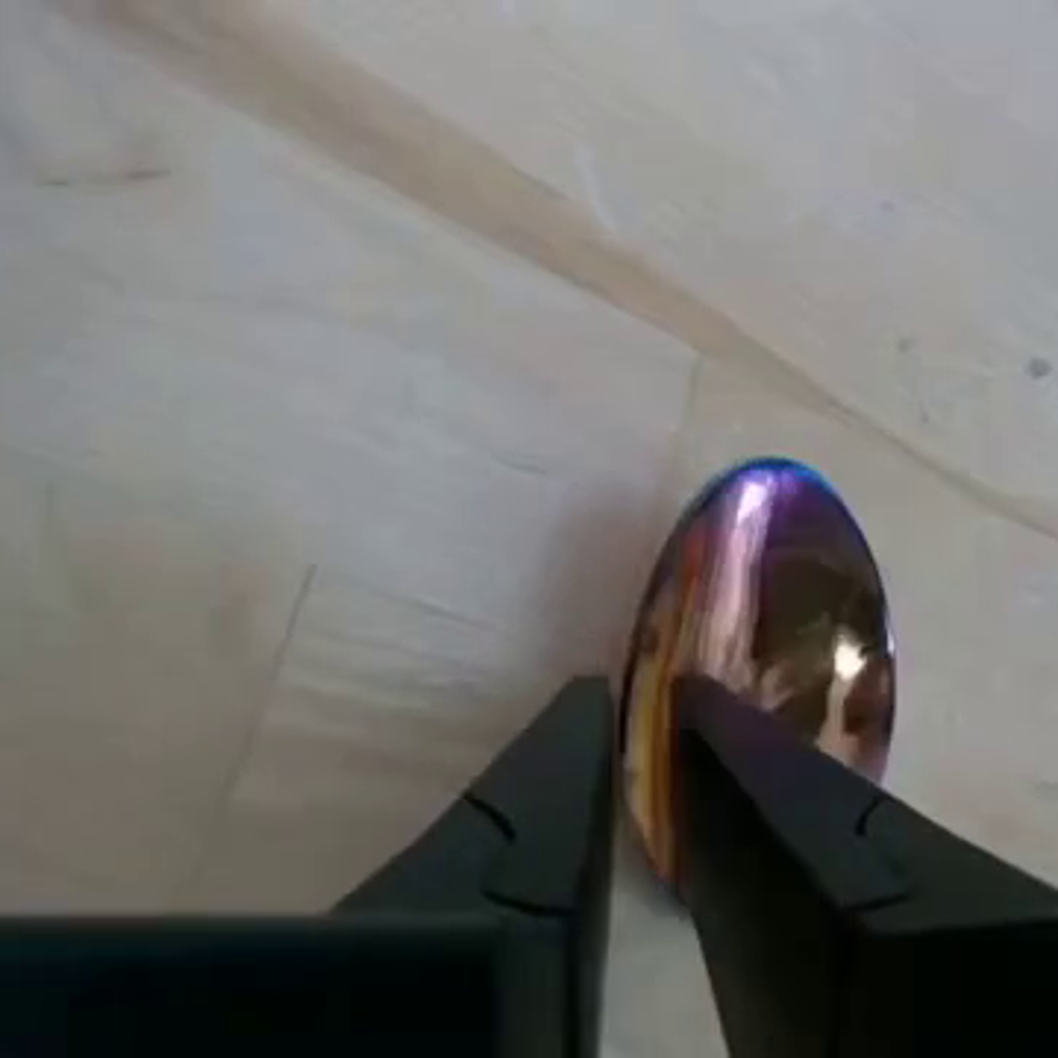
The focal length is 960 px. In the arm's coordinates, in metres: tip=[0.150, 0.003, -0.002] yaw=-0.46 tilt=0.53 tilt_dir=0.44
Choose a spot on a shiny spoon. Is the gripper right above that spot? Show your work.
Shiny spoon: pixel (768, 612)
Spot straight below the gripper: (585, 693)
Gap right in the picture: about 0.018 m
Gap up in the picture: about 0.010 m
Picture right, in the arm's axes = (cos(yaw), sin(yaw)) = (cos(-0.46), sin(-0.46)) = (0.896, -0.444)
Picture up, in the arm's axes = (-sin(yaw), cos(yaw)) = (0.444, 0.896)
Move = gap right * picture right + gap up * picture up = 0.018 * (0.896, -0.444) + 0.010 * (0.444, 0.896) = (0.021, 0.001) m
New position = tip + move = (0.150, 0.003) + (0.021, 0.001) = (0.171, 0.004) m
Length of the move = sqrt(0.021^2 + 0.001^2) = 0.021 m
Lined up (within 0.02 m)? 0.021 >= 0.02, so no
